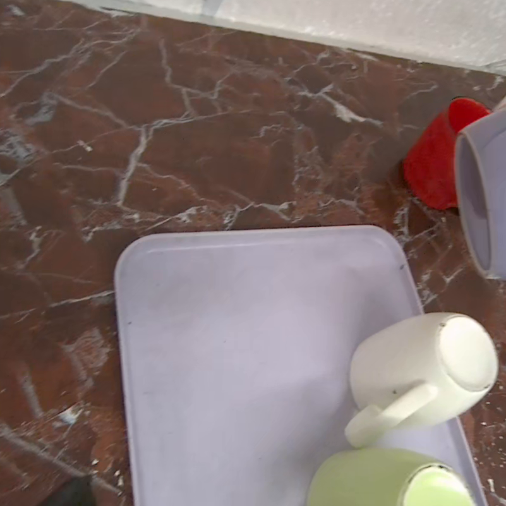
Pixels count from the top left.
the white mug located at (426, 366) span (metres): 0.12
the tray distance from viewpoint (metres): 0.35
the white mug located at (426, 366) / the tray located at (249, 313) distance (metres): 0.15
